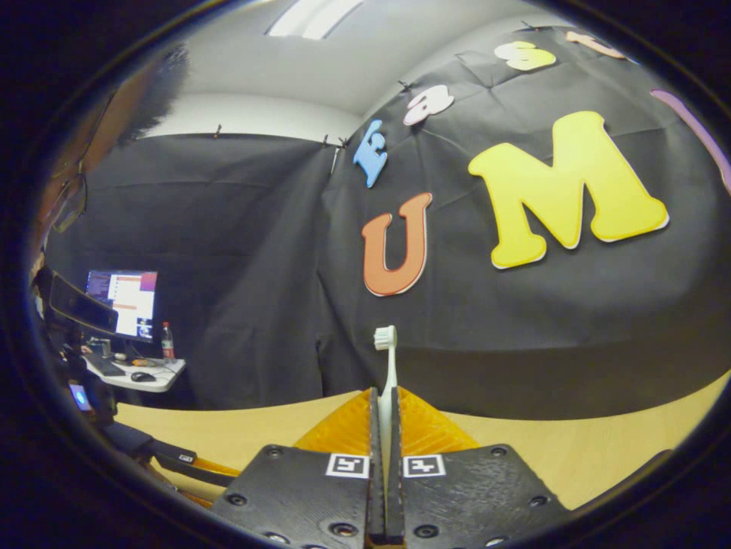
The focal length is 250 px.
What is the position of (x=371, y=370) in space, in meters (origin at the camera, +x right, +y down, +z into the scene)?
(0.014, 0.320, 0.674)

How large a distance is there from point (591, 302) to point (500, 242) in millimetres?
213

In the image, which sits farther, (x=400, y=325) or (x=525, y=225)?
(x=400, y=325)

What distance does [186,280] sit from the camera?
34.92 inches

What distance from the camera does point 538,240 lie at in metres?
0.335

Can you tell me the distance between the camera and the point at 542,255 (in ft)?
1.074

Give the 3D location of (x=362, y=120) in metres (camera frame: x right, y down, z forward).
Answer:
(-0.076, -1.774, 2.031)

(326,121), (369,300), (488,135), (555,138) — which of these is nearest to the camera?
(555,138)

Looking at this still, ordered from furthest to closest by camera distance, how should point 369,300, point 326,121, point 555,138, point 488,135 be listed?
point 326,121
point 369,300
point 488,135
point 555,138

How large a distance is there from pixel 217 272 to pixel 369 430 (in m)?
1.108

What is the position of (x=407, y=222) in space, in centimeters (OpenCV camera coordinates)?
(11.5, -16.4, 65.4)

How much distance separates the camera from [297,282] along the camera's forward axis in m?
1.044

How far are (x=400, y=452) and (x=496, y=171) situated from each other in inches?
21.36

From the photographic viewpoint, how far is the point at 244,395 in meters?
0.854

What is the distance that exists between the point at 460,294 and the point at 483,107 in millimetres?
582

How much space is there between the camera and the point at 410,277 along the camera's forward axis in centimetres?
60.7

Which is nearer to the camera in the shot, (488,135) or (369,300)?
(488,135)

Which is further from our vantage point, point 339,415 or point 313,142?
point 313,142

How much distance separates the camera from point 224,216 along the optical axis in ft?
3.292

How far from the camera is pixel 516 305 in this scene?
1.152 feet

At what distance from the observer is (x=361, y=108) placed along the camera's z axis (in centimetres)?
196.7

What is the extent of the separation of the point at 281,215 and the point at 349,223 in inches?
15.43

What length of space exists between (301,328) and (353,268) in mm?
383
